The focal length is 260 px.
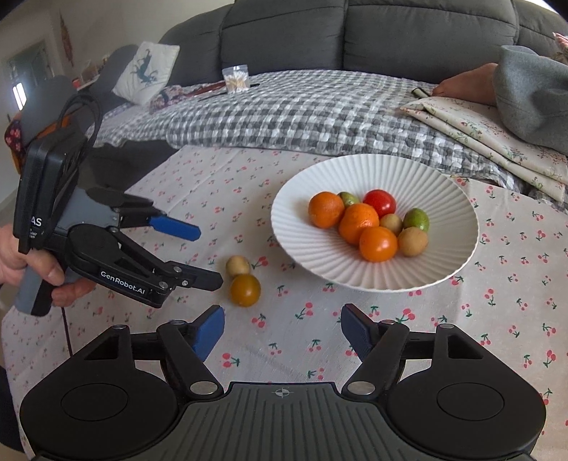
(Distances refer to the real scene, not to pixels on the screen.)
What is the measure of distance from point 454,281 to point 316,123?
0.341 metres

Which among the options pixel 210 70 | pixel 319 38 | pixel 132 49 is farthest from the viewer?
pixel 132 49

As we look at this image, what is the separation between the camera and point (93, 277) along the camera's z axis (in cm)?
15.0

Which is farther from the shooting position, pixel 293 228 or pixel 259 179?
pixel 259 179

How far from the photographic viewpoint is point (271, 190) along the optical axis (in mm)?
383

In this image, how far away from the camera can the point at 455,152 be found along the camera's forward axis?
33.0 cm

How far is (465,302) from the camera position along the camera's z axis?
0.653ft

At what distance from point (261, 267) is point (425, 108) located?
360mm

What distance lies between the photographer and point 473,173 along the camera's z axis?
30.0 centimetres

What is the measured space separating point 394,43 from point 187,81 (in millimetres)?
993

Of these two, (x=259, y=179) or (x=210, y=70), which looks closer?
(x=259, y=179)

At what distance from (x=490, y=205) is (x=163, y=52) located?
4.990 feet

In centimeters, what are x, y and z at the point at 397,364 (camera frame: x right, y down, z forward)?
(3.3, 3.8, 6.6)

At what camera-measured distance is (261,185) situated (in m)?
0.397

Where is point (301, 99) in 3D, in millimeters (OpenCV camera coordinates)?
(36, -266, 500)

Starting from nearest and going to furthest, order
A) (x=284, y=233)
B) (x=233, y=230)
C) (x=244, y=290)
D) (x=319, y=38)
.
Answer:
(x=244, y=290) < (x=284, y=233) < (x=233, y=230) < (x=319, y=38)

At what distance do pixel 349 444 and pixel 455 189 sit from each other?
0.985 ft

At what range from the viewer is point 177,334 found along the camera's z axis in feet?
0.263

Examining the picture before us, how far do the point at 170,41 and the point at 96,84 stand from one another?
0.588 m

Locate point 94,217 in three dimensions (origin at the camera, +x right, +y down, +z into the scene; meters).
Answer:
(-0.161, -0.013, 0.187)

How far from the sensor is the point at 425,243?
0.719 feet

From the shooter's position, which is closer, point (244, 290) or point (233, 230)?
point (244, 290)

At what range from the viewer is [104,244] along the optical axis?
0.548ft
